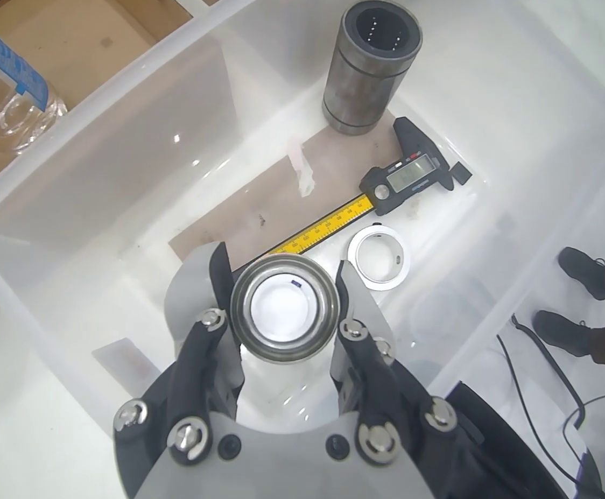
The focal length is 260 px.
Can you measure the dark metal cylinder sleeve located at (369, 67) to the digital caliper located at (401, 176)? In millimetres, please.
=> 78 millimetres.
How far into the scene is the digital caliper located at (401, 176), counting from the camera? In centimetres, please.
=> 20.4 centimetres.
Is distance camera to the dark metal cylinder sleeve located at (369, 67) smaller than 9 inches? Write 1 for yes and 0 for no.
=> 1
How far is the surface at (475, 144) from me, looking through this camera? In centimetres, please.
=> 23.8 centimetres.
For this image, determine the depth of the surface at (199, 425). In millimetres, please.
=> 57 millimetres.
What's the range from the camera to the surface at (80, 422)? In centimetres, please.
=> 16.2 centimetres.
